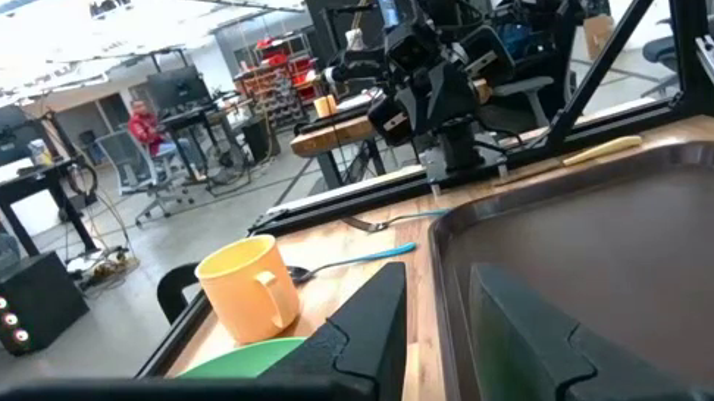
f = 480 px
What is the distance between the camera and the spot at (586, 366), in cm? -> Its depth is about 5.9 cm.
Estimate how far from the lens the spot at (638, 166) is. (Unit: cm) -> 55.2 cm or so.
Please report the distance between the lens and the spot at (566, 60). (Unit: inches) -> Somewhere near 70.5 in.
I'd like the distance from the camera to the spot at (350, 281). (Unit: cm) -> I'd say 56.6 cm.
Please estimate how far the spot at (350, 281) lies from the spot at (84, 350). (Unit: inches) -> About 115.5 in, straight-line.
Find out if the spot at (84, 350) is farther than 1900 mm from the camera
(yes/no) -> yes
